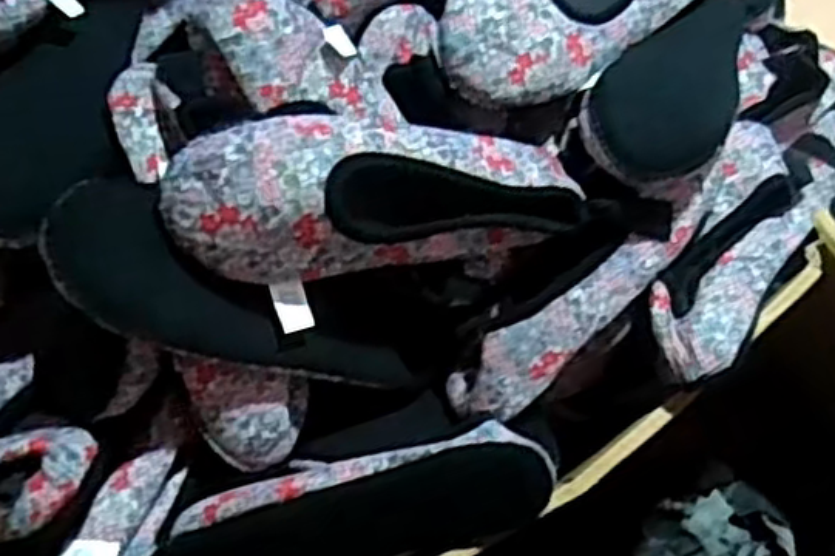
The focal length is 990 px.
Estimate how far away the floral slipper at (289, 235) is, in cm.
60.0
